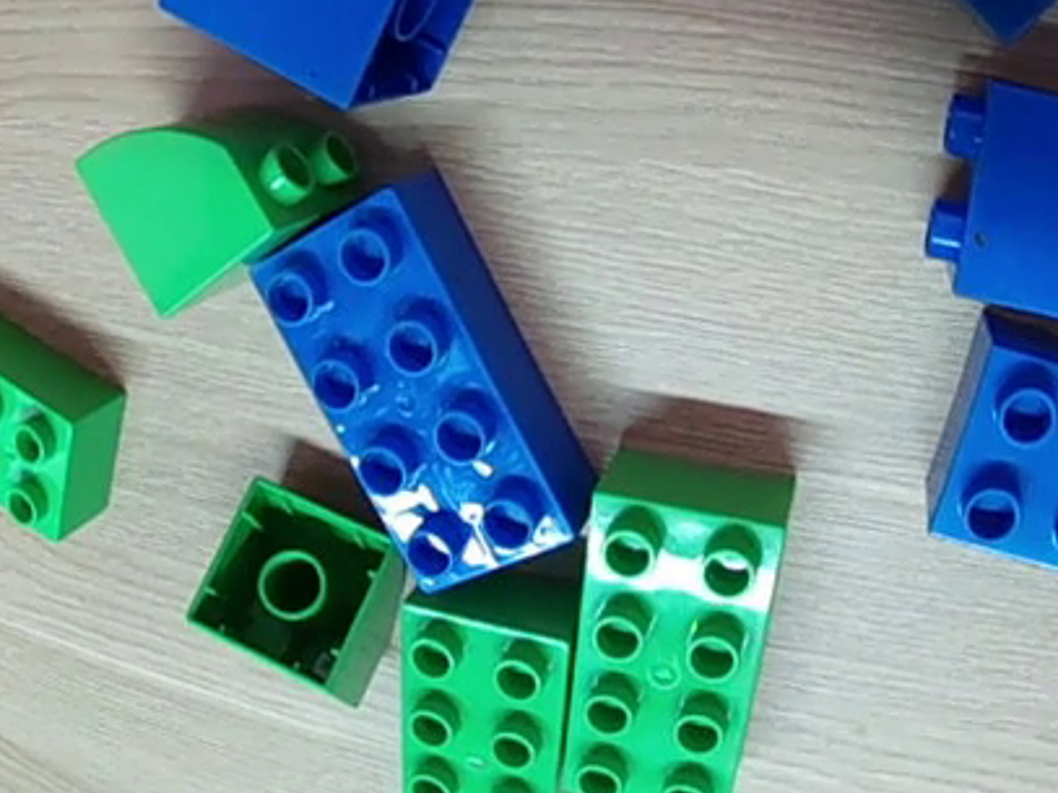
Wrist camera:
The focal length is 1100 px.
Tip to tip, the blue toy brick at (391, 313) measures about 6.2 cm.
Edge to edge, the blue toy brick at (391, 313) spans 3.5 cm.
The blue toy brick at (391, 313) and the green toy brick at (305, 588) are 6.3 cm apart.
